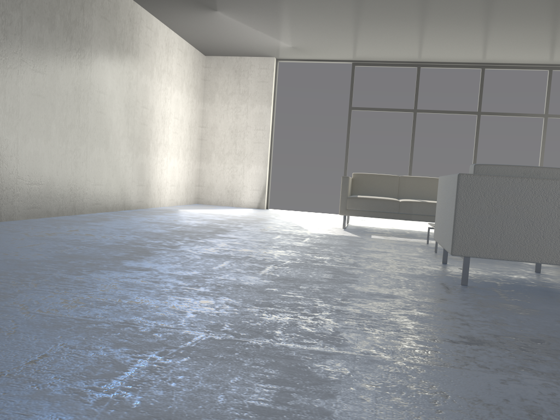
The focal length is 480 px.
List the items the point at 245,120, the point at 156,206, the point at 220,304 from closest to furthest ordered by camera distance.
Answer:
1. the point at 220,304
2. the point at 156,206
3. the point at 245,120

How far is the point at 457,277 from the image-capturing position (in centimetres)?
282

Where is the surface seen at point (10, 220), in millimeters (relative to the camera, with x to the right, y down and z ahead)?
(-2262, 90, 4073)

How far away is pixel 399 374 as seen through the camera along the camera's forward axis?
1.28 metres

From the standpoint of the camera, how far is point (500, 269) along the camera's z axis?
3.22 meters

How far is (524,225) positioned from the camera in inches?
98.3

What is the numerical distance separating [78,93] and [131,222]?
4.68 ft

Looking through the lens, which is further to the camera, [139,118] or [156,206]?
[156,206]

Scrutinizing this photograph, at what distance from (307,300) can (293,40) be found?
18.5 ft

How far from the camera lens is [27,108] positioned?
13.6 ft

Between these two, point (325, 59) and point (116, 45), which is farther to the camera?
point (325, 59)

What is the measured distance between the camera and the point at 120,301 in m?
1.81

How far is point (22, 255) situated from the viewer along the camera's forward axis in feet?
8.46

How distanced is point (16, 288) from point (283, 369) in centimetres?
122

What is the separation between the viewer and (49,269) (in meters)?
2.28

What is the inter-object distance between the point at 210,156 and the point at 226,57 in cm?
166

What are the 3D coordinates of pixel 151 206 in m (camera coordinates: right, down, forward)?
(-1.75, -0.05, 6.63)

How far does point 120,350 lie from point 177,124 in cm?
627

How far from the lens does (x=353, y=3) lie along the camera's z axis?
17.5ft

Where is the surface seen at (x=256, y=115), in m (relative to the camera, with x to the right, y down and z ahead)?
(-0.39, -1.57, 8.03)

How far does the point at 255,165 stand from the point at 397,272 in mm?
5464

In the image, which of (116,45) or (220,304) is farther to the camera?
(116,45)

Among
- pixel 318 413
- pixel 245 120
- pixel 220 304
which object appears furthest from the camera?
pixel 245 120
